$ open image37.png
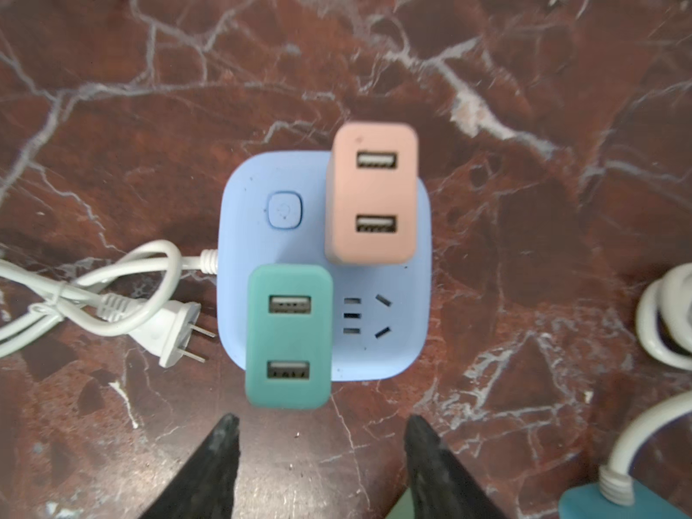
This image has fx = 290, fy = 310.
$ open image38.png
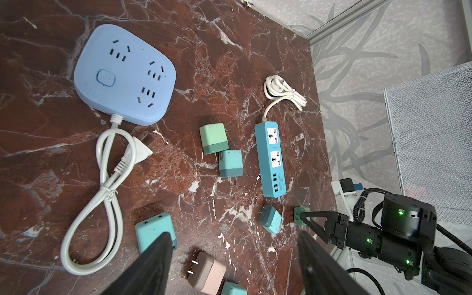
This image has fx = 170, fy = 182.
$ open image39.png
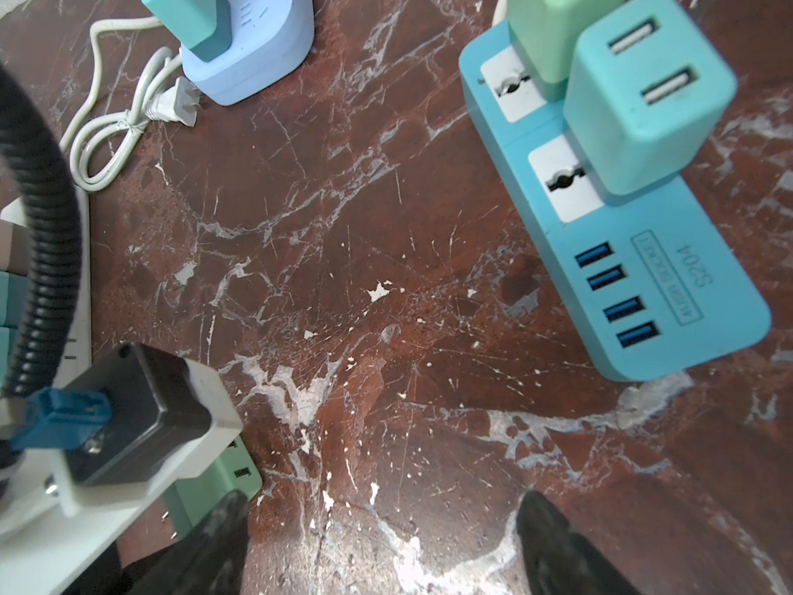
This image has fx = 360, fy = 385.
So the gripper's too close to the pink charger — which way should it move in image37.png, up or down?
Down.
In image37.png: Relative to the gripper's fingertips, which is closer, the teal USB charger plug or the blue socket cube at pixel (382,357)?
The teal USB charger plug.
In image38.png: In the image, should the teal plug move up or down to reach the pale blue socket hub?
Down.
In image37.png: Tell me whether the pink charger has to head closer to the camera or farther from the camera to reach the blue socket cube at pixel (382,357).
Farther.
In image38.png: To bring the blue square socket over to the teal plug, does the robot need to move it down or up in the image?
Up.
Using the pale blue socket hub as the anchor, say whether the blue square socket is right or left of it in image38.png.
Right.
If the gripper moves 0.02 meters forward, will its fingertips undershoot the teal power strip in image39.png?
Yes.
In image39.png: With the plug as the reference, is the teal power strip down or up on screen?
Down.
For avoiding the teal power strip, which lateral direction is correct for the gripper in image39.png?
Left.
